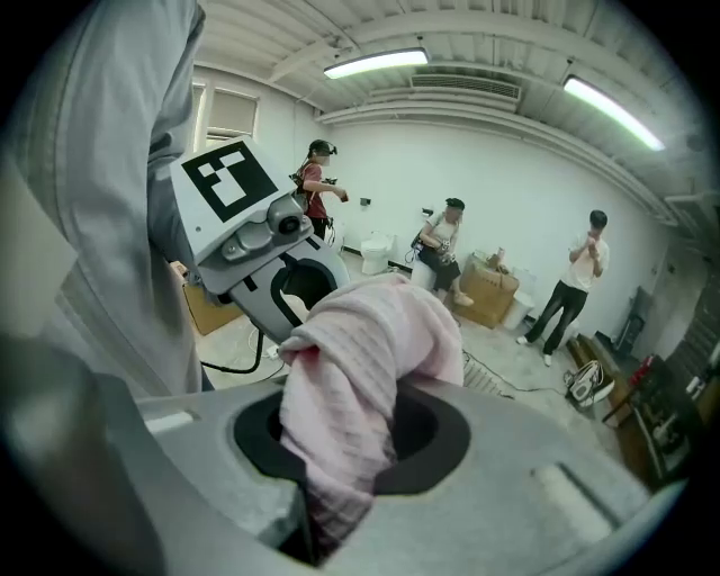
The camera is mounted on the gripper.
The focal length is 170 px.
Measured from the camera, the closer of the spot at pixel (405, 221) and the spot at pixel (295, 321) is the spot at pixel (295, 321).
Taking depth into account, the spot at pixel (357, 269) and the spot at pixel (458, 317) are 1.67m apart.
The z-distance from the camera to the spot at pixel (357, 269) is 2.80m.
